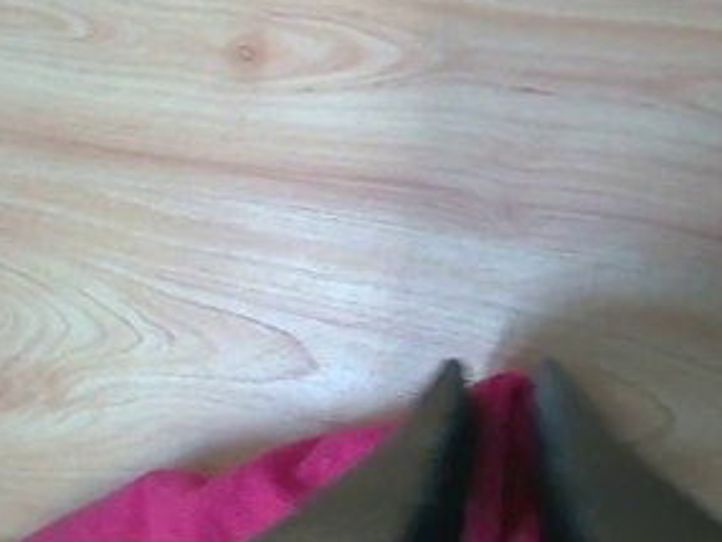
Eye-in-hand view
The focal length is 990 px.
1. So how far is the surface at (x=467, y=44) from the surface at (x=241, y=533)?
I get 8.9cm.
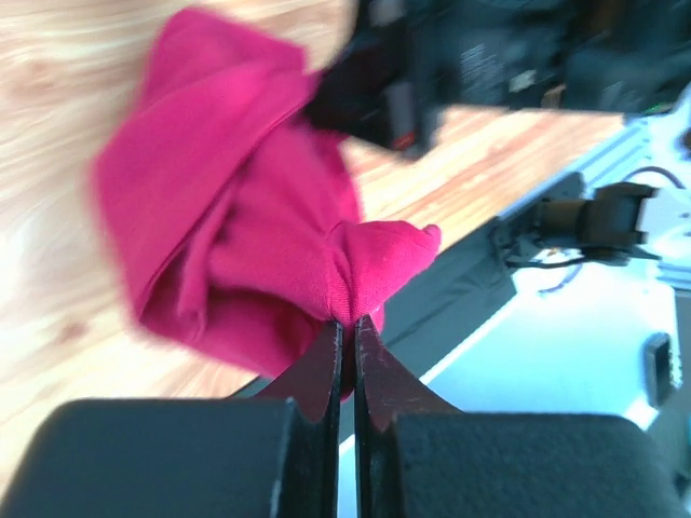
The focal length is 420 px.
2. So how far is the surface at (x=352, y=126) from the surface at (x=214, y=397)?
I get 26.4cm.
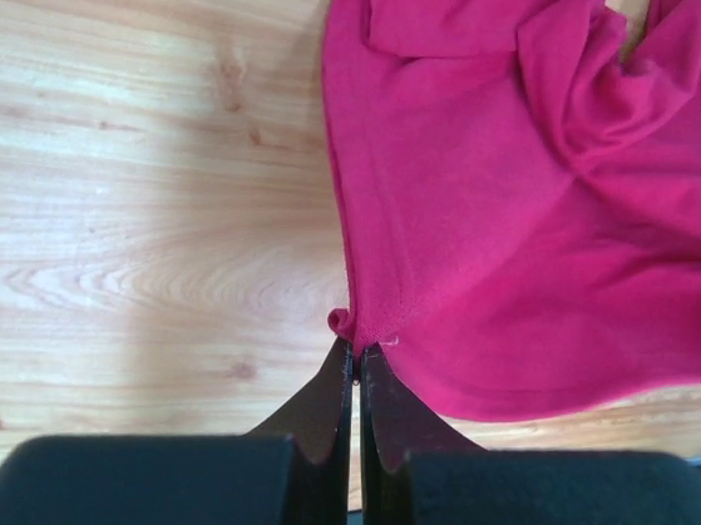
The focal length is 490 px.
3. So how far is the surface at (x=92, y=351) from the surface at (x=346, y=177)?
I get 17.0cm.
